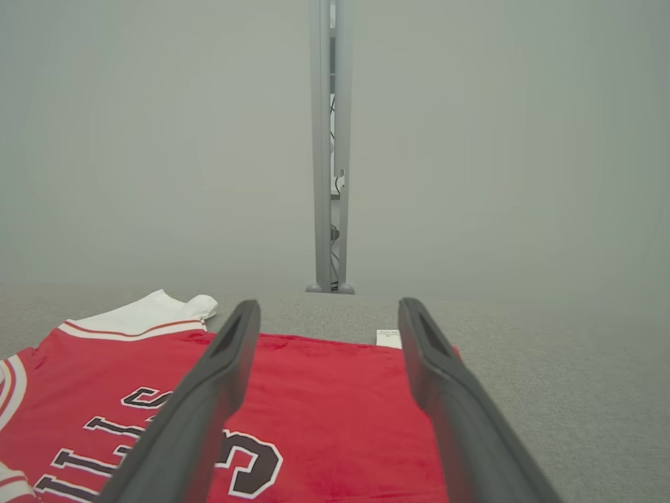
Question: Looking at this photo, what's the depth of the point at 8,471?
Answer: It's roughly 0.187 m from the lens.

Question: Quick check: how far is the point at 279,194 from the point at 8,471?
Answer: Roughly 0.629 m.

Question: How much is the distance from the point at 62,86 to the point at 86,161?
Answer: I get 0.155 m.

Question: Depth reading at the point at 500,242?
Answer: Estimated at 0.720 m.

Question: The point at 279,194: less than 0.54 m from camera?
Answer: no

